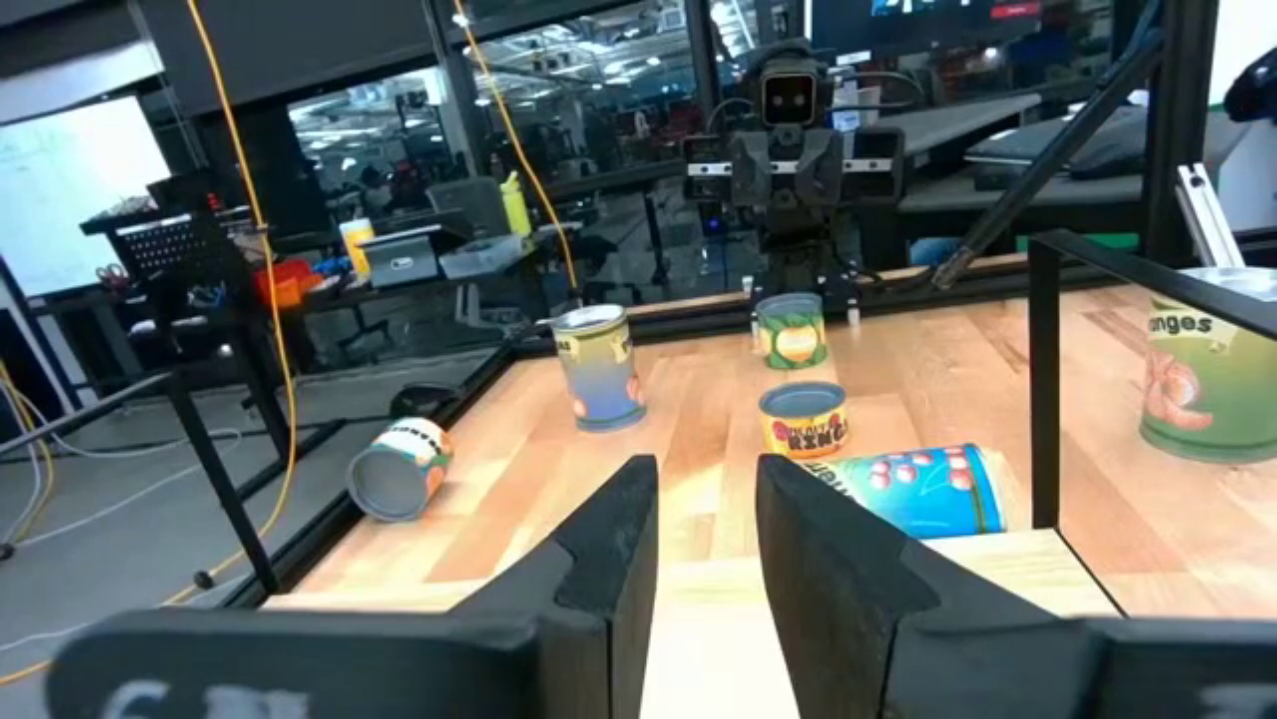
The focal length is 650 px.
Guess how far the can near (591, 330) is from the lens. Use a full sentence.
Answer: Seen from the camera, the can near (591, 330) lies at a depth of 54.6 centimetres.
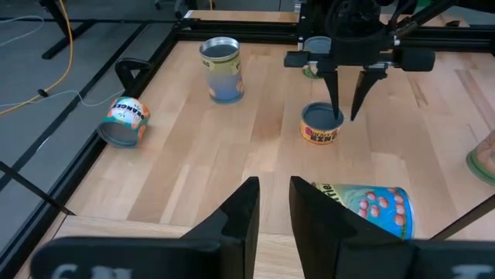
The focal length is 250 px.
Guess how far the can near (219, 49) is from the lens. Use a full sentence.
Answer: Seen from the camera, the can near (219, 49) lies at a depth of 42.9 centimetres.
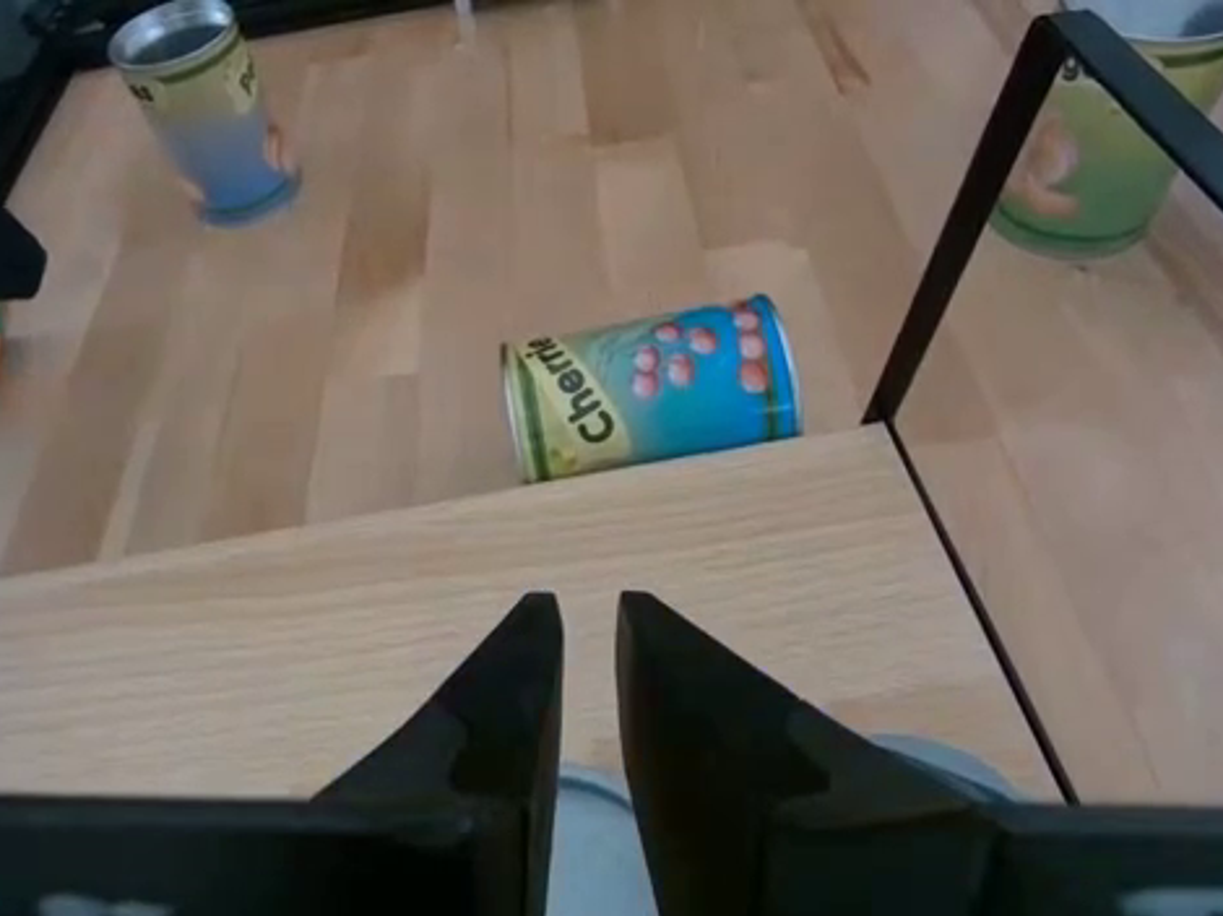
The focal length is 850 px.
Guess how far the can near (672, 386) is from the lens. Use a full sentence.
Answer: Seen from the camera, the can near (672, 386) lies at a depth of 28.8 centimetres.
